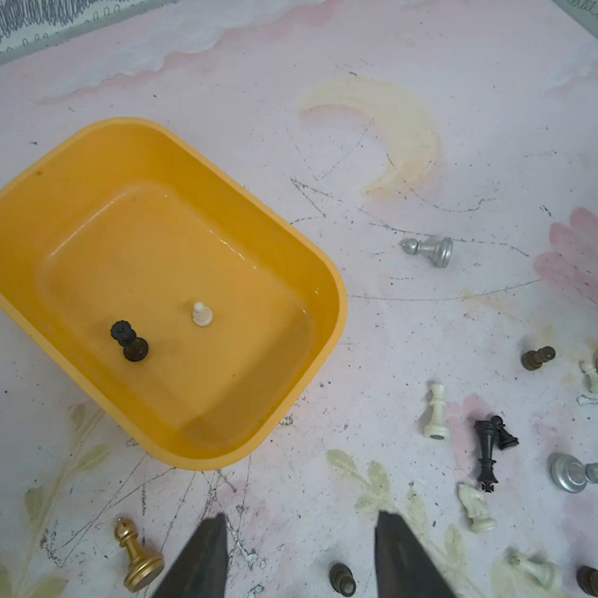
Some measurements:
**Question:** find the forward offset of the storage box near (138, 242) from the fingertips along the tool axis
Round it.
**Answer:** About 0.26 metres.

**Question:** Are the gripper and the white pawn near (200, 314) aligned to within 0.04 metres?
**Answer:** no

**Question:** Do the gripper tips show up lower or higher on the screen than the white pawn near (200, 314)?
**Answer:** Lower.

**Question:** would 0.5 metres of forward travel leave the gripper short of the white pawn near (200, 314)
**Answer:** no

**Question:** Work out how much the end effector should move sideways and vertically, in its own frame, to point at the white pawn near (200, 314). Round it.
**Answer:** 0.08 metres to the left; 0.05 metres down.

